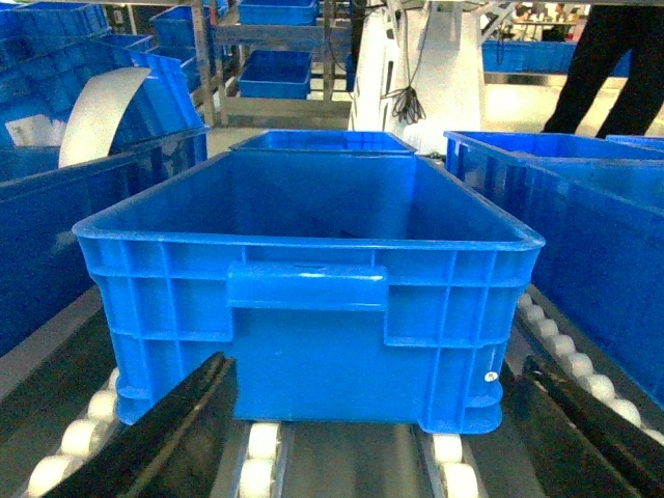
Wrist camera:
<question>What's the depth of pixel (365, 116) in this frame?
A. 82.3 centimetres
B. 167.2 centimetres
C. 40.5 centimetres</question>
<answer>B</answer>
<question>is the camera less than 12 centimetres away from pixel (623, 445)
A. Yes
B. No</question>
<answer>A</answer>
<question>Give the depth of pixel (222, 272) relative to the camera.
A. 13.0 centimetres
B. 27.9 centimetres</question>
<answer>B</answer>
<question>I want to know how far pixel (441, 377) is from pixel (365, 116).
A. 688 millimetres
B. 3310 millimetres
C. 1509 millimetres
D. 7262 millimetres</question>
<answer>C</answer>
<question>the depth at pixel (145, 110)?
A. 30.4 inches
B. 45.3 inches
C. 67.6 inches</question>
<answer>A</answer>
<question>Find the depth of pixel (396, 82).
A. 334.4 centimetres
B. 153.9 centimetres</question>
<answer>B</answer>
